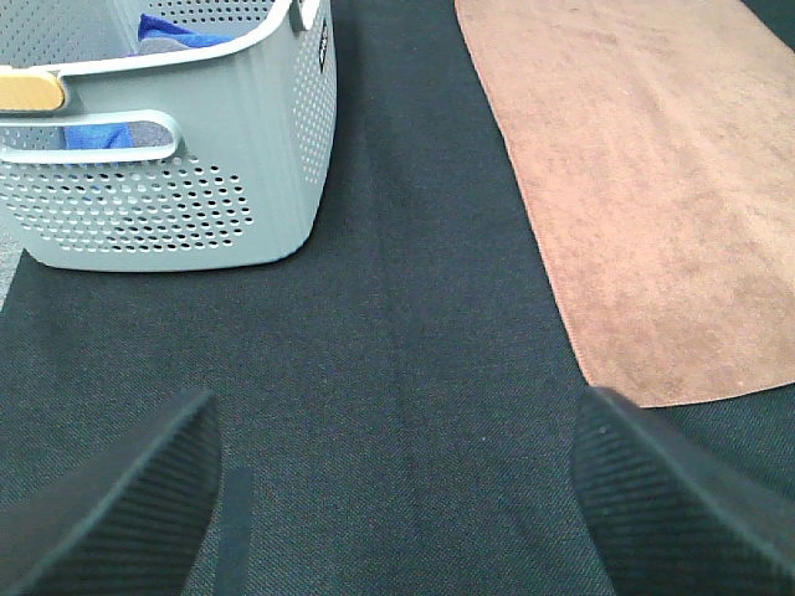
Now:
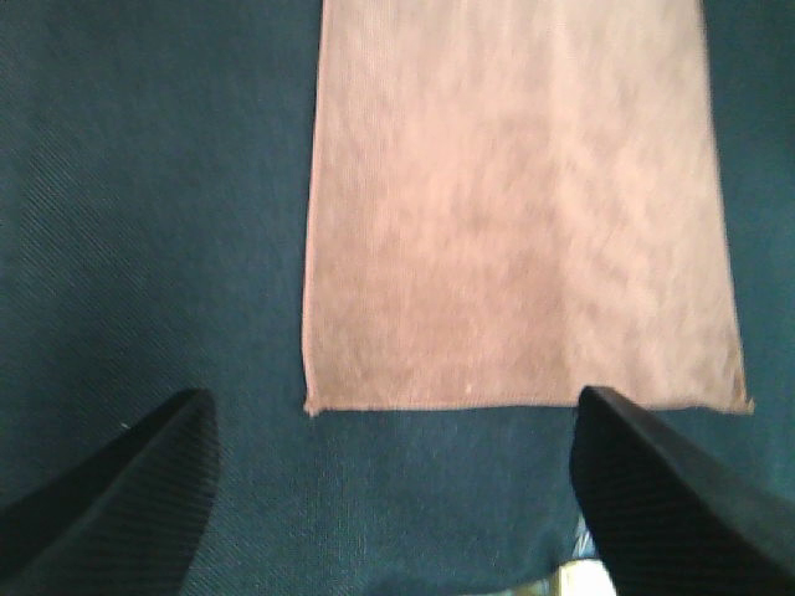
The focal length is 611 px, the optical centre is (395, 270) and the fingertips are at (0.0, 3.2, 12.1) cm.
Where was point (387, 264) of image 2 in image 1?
[626, 312]
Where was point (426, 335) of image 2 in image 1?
[682, 351]
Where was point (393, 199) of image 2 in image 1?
[612, 272]
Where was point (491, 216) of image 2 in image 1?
[698, 262]
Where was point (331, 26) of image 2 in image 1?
[527, 193]
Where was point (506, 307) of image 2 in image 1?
[745, 318]
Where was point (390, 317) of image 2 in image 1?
[644, 345]
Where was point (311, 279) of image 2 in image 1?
[572, 333]
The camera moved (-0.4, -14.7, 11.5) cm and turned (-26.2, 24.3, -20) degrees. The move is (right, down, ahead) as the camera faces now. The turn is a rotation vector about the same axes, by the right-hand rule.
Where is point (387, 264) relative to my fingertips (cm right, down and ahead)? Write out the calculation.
In image 1: (626, 312)
Lens distortion: small
Corrected for the turn = (626, 312) rotated by (26.2, -24.3, 20) degrees = (384, 61)
Shift in y = 61 - 264 = -203 px
Pixels from centre = 61 - 270 = -209 px
Depth = (focal length · move down - pixels from centre · move ahead) / shift = (611 · (-14.7) - (-209) · 11.5) / (-203) = (-8981.7 - (-2403.5)) / (-203) = -6578.2 / (-203) = 32.4 cm
Right of the camera = (x - centre x) · depth / focal length = (387 - 395) · 32.4 / 611 = -0.4 cm
Down from the camera = (y - centre y) · depth / focal length = (264 - 270) · 32.4 / 611 = -0.3 cm
Offset = (right, down, depth) - fingertips = (-0.4, -0.3, 32.4) - (0.0, 3.2, 12.1) = (-0.4, -3.5, 20.3) cm
Would closing now pinch that exact spot? no
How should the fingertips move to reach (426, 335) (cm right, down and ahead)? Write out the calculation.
In image 1: (682, 351)
Lens distortion: small
Corrected for the turn = (682, 351) rotated by (26.2, -24.3, 20) degrees = (415, 116)
Shift in y = 116 - 335 = -219 px
Pixels from centre = 116 - 270 = -154 px
Depth = (focal length · move down - pixels from centre · move ahead) / shift = (611 · (-14.7) - (-154) · 11.5) / (-219) = (-8981.7 - (-1771)) / (-219) = -7210.7 / (-219) = 32.9 cm
Right of the camera = (x - centre x) · depth / focal length = (426 - 395) · 32.9 / 611 = 1.7 cm
Down from the camera = (y - centre y) · depth / focal length = (335 - 270) · 32.9 / 611 = 3.5 cm
Offset = (right, down, depth) - fingertips = (1.7, 3.5, 32.9) - (0.0, 3.2, 12.1) = (1.7, 0.3, 20.8) cm
Would closing now pinch that exact spot? no
